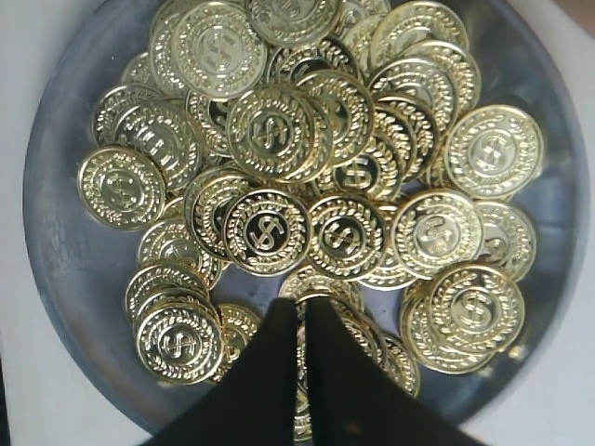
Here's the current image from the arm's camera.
side offset the coins @ [269, 231] (cm; use signs: + is right)	-1.1
the plate @ [75, 268] left-right offset (cm; positive means right)	-8.3
the coins @ [269, 231] up/down offset (gripper frame) (cm; count down as positive)	-0.8
